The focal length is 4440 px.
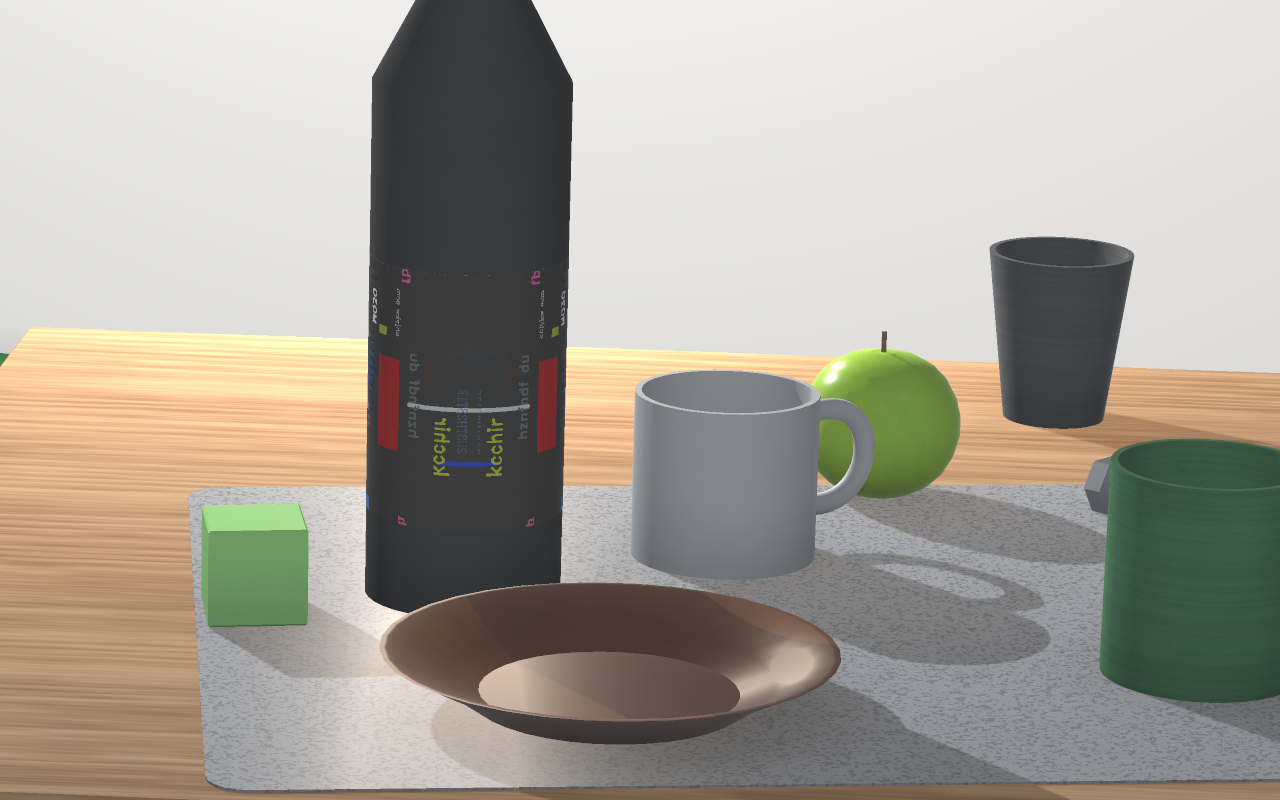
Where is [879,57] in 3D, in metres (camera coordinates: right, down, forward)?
(0.297, -0.425, 5.501)

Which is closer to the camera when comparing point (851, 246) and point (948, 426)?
point (948, 426)

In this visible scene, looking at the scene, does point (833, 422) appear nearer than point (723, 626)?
No

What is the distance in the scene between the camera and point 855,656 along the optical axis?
6.287ft

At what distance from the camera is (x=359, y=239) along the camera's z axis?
5.792 m

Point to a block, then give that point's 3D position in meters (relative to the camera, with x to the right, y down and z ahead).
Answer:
(254, 565), at (-0.167, 0.072, 1.926)

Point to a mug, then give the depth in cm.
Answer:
(734, 472), 201.1 cm

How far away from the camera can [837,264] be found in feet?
18.308

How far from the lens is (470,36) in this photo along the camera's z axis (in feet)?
6.243

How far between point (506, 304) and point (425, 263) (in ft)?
0.129

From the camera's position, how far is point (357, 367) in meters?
2.399

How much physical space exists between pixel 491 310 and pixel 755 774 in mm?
270

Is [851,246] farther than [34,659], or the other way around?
[851,246]

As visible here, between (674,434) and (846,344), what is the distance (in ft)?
11.793

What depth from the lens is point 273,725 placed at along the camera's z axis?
1.803m

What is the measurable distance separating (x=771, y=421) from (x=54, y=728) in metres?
0.387

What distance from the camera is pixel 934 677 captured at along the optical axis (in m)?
1.891

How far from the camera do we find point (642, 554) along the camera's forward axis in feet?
6.704

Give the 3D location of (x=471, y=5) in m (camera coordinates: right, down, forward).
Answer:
(-0.072, -0.169, 1.906)
